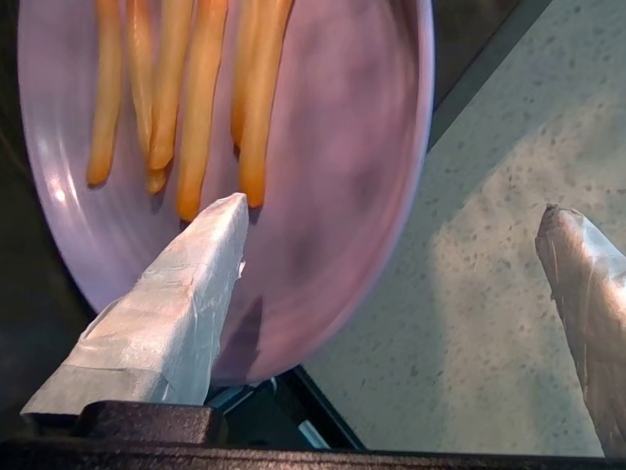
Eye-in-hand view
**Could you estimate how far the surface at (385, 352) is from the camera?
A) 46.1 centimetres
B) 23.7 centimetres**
B

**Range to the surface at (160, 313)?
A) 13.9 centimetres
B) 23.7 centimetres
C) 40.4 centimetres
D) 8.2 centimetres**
D

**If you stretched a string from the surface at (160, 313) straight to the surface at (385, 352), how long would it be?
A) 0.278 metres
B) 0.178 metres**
B

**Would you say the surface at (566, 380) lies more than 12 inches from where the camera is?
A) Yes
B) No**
B

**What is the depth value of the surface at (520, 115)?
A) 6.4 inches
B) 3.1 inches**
A

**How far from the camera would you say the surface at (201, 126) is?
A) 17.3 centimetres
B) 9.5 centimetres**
A

